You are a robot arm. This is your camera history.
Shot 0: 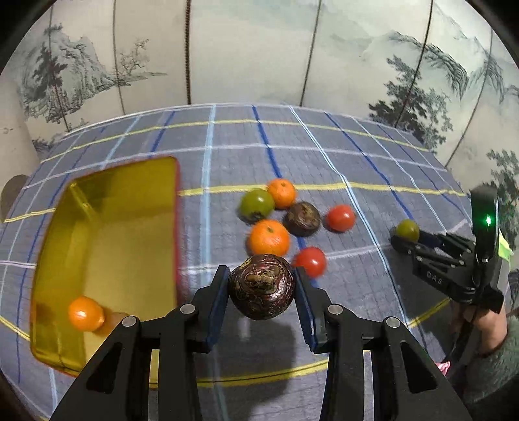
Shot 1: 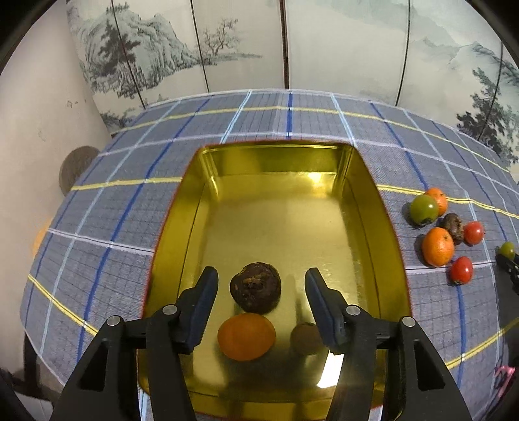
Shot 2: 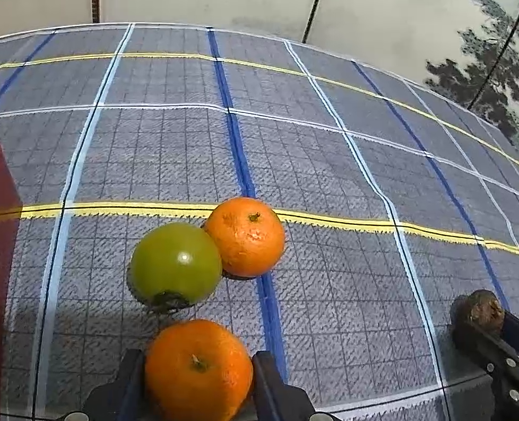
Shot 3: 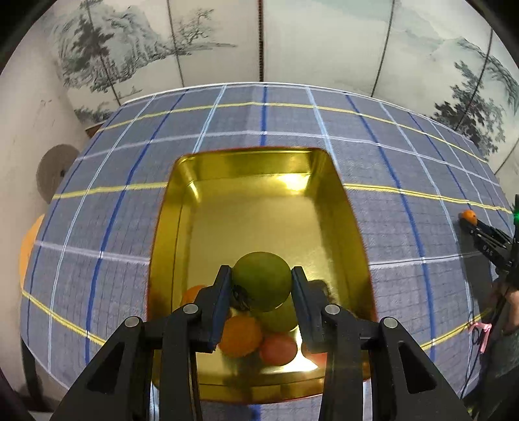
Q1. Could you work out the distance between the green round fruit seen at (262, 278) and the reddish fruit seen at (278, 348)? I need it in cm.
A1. 7.1

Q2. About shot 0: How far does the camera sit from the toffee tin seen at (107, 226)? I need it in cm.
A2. 19.5

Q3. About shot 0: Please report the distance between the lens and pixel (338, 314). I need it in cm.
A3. 6.9

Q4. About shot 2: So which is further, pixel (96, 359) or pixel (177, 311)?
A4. pixel (177, 311)

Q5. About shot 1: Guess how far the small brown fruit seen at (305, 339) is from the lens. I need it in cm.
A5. 11.3

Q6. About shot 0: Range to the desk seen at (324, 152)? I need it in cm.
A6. 33.9

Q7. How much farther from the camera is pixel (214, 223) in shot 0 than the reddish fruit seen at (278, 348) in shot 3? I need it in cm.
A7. 8.9

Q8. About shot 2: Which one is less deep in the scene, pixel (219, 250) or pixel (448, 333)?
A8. pixel (219, 250)

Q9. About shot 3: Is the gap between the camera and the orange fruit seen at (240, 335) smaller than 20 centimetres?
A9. Yes.

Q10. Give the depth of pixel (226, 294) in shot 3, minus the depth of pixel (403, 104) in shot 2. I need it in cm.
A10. -29.5

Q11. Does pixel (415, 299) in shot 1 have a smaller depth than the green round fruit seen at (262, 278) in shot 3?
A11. No.

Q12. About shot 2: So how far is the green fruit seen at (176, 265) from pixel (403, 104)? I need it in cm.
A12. 39.4

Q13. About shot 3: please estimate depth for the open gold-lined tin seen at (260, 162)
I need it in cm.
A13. 22.9

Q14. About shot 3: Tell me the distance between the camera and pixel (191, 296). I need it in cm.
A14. 15.3

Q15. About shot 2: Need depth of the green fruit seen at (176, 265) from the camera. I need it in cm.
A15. 11.6

